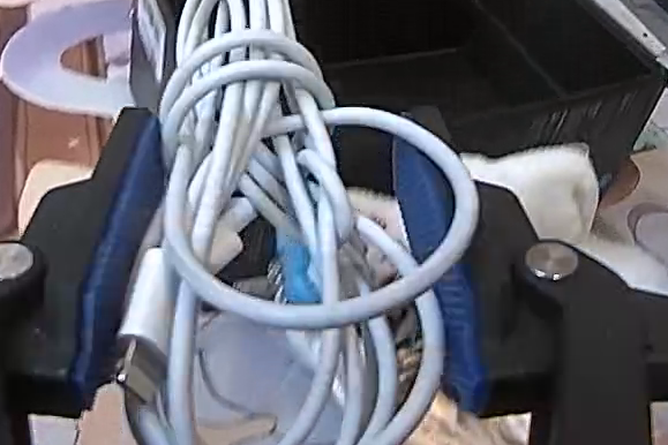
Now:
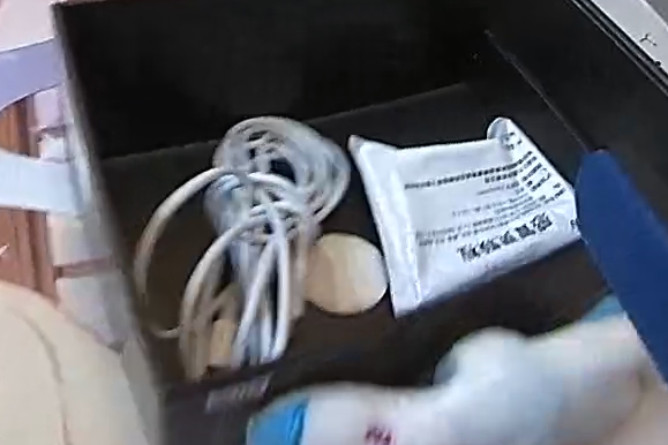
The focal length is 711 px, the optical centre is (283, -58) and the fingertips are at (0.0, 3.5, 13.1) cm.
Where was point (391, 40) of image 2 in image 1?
[398, 2]
